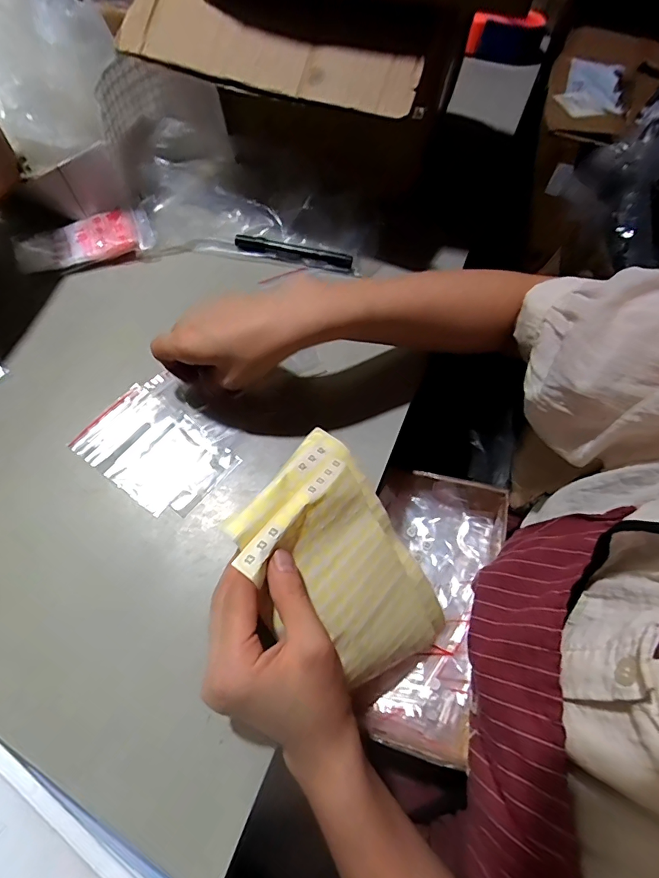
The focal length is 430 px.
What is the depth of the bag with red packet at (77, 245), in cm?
48.9
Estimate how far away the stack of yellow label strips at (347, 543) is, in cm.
34.5
